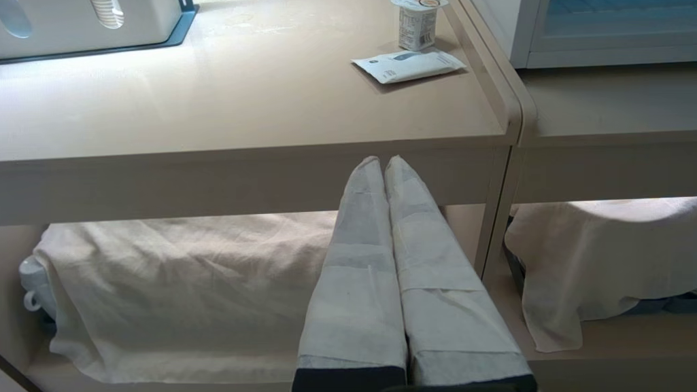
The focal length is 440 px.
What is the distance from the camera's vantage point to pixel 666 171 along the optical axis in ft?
1.606

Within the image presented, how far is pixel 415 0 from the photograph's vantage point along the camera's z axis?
1.949ft

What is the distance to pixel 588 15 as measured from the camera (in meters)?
0.541

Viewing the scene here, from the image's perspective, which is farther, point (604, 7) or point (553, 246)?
point (553, 246)

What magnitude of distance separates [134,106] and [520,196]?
0.482m

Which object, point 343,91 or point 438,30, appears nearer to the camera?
point 343,91

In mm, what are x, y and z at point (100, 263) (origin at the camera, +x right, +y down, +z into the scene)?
(-447, 123, 792)

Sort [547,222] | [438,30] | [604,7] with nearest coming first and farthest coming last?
[604,7]
[438,30]
[547,222]

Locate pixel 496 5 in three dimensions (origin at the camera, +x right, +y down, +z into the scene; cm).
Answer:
(19.0, -24.5, 57.3)

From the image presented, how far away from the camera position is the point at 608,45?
0.514m

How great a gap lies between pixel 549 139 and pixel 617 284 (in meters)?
0.456

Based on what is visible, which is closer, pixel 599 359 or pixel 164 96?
pixel 164 96

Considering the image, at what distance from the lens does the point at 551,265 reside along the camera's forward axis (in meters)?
0.800

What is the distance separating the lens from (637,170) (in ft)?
1.601

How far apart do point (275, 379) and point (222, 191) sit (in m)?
0.450

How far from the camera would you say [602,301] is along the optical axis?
0.790 metres

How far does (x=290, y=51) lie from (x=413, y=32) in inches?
7.02

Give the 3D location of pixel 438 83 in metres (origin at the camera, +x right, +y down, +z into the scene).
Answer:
(0.110, -0.138, 0.544)

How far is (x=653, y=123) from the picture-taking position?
1.510 ft

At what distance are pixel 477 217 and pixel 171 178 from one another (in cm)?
37.4

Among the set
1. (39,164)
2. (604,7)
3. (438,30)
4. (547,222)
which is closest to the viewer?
(39,164)

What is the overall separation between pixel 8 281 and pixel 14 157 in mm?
444

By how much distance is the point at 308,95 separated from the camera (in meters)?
0.539
